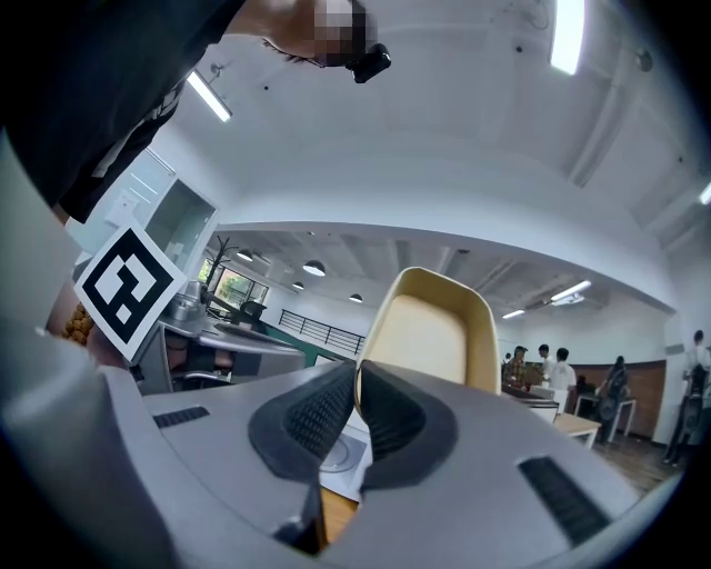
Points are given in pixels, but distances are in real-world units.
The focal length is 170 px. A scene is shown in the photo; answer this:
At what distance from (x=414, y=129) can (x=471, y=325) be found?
2.236 meters

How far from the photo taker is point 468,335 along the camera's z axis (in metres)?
0.159

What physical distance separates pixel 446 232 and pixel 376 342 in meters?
1.531

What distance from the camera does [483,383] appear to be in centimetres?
11.6

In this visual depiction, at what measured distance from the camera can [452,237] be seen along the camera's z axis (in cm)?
132.1

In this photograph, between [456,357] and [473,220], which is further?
[473,220]

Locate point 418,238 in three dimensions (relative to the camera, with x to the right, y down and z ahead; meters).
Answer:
(0.582, -0.376, 1.471)

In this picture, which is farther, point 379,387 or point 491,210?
point 491,210

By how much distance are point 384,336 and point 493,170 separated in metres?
2.474

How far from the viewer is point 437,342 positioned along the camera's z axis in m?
0.154

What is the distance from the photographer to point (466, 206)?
143.7 centimetres

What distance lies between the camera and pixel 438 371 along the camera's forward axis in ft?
0.455

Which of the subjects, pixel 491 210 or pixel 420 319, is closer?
pixel 420 319

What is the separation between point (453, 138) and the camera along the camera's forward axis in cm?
136.3

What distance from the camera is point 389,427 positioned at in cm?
6.9

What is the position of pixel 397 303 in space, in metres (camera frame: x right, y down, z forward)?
(0.044, 0.026, 0.171)

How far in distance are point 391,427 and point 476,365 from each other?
12.1cm

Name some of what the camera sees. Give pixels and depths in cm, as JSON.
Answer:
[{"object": "container", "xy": [429, 333], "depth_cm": 15.8}]
